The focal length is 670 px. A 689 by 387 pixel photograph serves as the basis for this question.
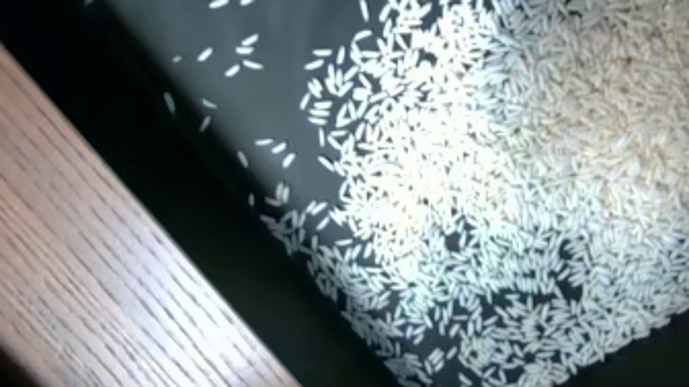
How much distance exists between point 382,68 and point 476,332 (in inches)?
4.05

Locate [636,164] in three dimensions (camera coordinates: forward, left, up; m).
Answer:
(0.218, -0.099, 0.010)

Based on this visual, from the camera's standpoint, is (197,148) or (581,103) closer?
(581,103)

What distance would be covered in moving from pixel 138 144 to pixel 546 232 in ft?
0.463

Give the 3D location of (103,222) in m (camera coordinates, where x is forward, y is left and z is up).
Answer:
(0.253, 0.088, -0.011)

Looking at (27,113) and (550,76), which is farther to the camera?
(27,113)

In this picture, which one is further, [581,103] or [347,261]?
[347,261]

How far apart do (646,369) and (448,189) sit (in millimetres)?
99

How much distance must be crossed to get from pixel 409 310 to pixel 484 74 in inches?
3.55

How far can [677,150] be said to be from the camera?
0.706 ft

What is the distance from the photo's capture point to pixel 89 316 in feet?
0.867

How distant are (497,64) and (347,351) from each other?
0.118 meters

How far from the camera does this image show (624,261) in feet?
0.749

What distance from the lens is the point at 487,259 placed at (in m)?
0.236

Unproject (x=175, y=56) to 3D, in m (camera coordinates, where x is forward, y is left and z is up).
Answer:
(0.233, 0.057, 0.047)

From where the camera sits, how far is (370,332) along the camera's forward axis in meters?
0.250

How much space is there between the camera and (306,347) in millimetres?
233

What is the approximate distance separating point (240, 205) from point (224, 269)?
0.093 feet

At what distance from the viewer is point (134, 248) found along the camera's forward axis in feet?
0.833

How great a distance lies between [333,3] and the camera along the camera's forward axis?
0.220m

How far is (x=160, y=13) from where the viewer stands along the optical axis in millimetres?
230
